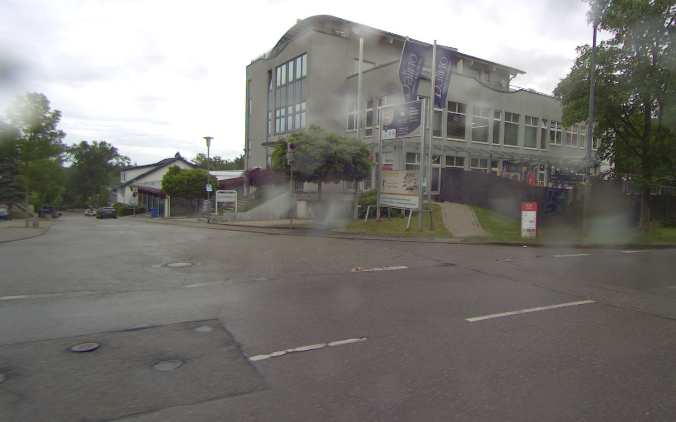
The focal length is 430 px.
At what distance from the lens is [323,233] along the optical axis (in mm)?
14293

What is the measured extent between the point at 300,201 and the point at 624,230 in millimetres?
18664

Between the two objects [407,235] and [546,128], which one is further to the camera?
[546,128]

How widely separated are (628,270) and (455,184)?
51.7ft

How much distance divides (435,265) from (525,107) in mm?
29109

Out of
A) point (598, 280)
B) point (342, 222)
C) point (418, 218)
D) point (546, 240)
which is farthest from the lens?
point (342, 222)

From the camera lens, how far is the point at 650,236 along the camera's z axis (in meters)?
13.7

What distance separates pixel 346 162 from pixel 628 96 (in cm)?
1046

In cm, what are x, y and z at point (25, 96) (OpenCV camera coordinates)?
(-1882, -667, 2683)

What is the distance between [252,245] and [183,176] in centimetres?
3194

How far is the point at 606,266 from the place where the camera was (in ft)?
28.6

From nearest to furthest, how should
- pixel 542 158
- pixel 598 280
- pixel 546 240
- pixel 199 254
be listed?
1. pixel 598 280
2. pixel 199 254
3. pixel 546 240
4. pixel 542 158

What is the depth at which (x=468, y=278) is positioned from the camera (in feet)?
24.4

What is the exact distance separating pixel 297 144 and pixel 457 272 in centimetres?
1087

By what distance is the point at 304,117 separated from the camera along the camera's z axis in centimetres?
3006

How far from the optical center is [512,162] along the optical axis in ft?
106

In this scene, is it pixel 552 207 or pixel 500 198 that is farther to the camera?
pixel 500 198

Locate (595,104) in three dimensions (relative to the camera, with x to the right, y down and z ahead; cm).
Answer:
(919, -364, 1458)

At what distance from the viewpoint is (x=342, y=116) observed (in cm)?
3124

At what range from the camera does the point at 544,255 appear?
10134 mm

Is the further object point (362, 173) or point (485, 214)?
point (485, 214)

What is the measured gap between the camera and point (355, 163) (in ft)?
58.6

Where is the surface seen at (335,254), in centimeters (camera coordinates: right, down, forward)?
(-5, 92, 948)
